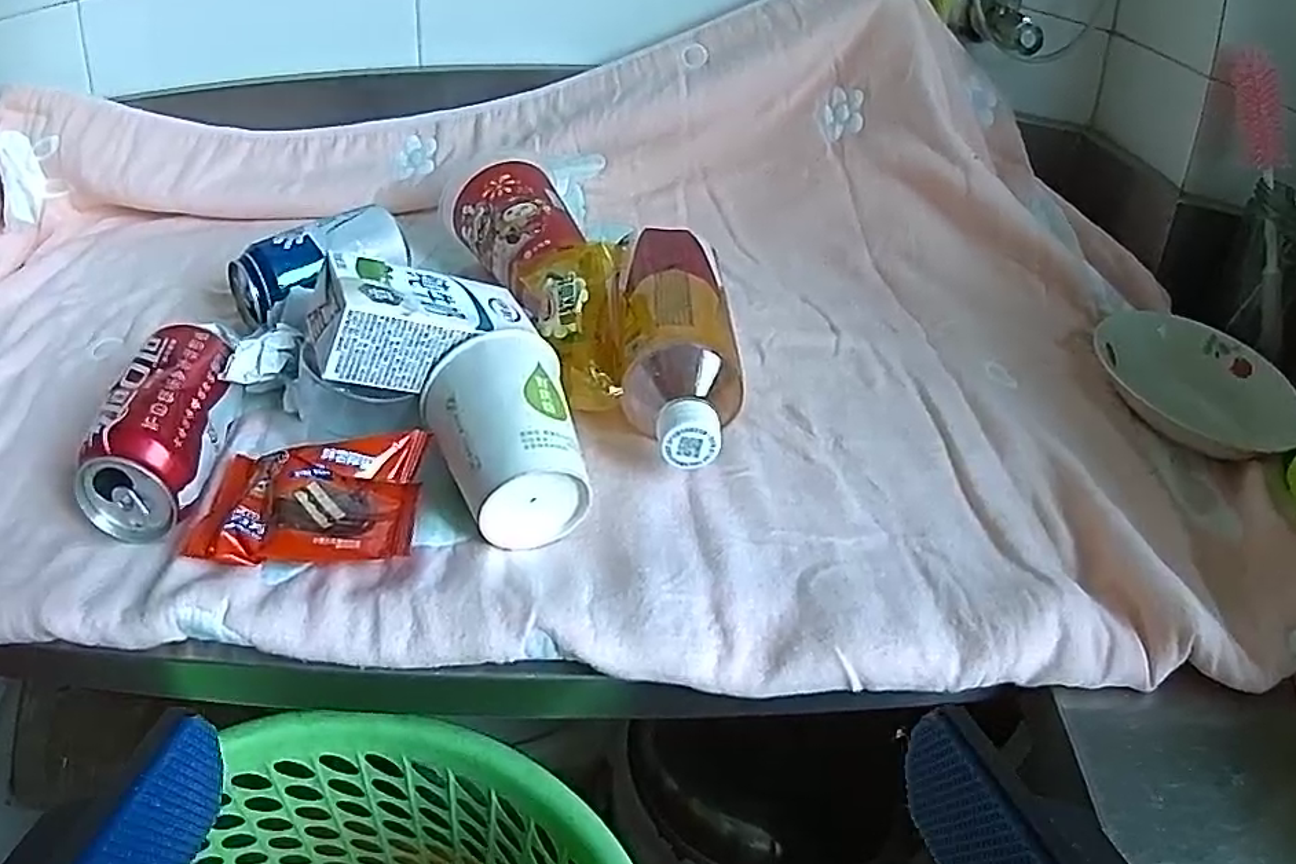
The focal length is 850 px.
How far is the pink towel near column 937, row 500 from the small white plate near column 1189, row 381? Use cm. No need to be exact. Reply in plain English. The direct distance between the pink towel near column 937, row 500 and the small white plate near column 1189, row 381 works out to 29cm.
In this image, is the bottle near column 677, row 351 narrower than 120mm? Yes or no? yes
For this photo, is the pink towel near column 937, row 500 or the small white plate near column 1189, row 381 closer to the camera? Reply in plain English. The nearer to the camera, of the pink towel near column 937, row 500 and the small white plate near column 1189, row 381, is the pink towel.
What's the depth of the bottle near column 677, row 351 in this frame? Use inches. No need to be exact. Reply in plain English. The bottle near column 677, row 351 sits 16in from the camera.
